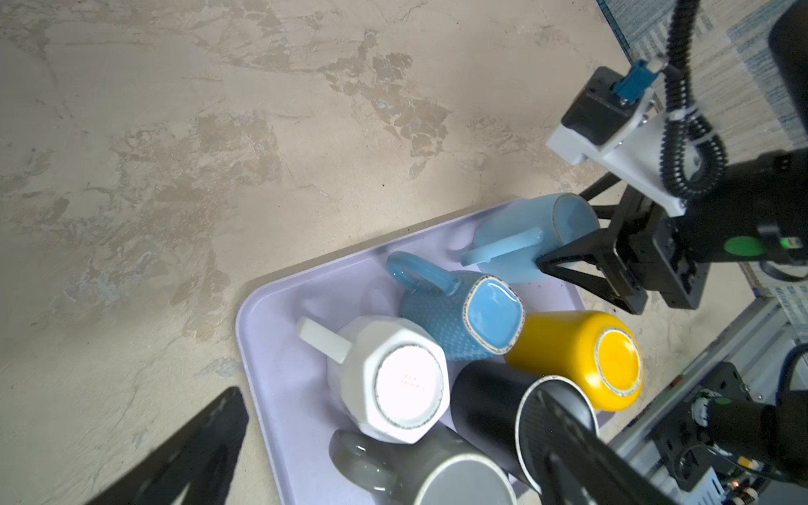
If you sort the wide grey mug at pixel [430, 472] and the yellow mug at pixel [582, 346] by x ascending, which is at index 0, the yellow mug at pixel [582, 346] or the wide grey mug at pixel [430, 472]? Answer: the wide grey mug
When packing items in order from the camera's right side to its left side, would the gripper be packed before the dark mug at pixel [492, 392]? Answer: no
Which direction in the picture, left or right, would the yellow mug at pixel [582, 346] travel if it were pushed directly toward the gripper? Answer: left
